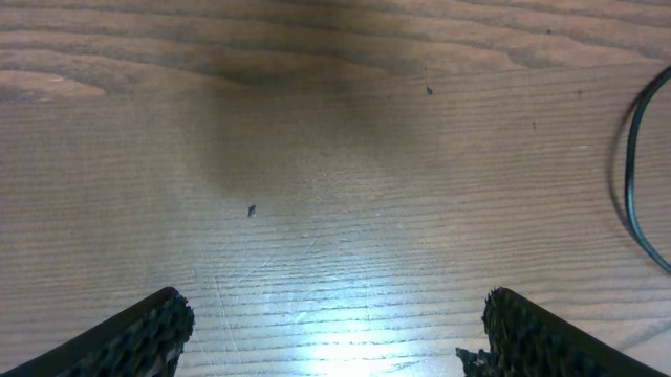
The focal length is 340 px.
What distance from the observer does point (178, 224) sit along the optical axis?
0.642ft

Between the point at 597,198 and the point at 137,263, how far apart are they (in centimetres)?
29.3

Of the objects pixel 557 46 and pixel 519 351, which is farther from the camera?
pixel 557 46

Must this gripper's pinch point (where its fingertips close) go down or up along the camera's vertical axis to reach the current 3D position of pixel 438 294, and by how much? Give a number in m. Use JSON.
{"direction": "down", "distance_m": 0.034}

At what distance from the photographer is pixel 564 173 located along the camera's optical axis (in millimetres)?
222

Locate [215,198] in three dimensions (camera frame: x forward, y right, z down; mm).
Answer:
(197, -71, 5)

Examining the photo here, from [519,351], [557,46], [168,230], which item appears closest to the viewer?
[519,351]

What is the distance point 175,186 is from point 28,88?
0.301ft

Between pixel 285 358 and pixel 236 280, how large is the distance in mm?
58

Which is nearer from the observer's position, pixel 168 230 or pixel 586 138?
pixel 168 230

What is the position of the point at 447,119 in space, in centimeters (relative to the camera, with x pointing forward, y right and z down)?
(21.0, 6.7, -4.3)

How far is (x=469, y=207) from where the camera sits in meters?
0.216

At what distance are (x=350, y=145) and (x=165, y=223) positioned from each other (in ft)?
0.384

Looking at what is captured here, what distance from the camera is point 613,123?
0.734ft

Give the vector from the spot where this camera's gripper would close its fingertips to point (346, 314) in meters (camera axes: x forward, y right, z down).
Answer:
(0.116, 0.006, 0.044)

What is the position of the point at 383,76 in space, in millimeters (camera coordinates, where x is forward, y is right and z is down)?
(204, 27, -67)

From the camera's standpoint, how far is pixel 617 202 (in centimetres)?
22.8

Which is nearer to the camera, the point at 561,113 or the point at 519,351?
the point at 519,351

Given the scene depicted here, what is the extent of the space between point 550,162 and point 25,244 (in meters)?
0.317

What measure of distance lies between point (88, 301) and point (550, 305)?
0.947ft

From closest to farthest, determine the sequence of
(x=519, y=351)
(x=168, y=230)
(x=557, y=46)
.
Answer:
(x=519, y=351) → (x=168, y=230) → (x=557, y=46)

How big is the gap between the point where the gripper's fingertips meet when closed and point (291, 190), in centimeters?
11.5

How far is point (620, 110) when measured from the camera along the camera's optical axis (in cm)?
22.4

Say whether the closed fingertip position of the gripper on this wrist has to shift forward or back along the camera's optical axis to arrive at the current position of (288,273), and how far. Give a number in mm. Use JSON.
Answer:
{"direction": "forward", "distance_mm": 110}

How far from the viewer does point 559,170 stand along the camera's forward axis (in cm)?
22.1

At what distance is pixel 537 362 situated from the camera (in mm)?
81

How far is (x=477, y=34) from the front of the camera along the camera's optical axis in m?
0.209
